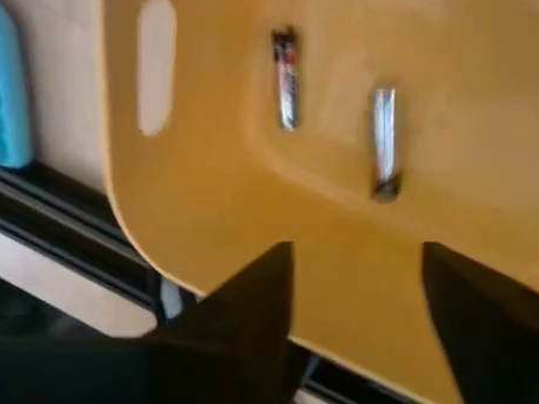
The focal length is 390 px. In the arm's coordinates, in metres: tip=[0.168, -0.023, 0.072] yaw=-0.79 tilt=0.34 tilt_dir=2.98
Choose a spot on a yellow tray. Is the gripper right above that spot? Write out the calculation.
Yellow tray: pixel (509, 85)
Where the gripper would land: (393, 149)
Gap right in the image ~ 0.043 m
Gap up in the image ~ 0.032 m
Image right, in the arm's axes = (cos(yaw), sin(yaw)) = (cos(-0.79), sin(-0.79)) = (0.704, -0.710)
Image up, in the arm's axes = (-sin(yaw), cos(yaw)) = (0.710, 0.704)
Move = gap right * image right + gap up * image up = 0.043 * (0.704, -0.710) + 0.032 * (0.710, 0.704) = (0.053, -0.008) m
Target = tip + move = (0.168, -0.023) + (0.053, -0.008) = (0.221, -0.031) m
Distance to move = sqrt(0.053**2 + (-0.008)**2) = 0.054 m
Lined up (within 0.02 m)? 0.054 >= 0.02, so no
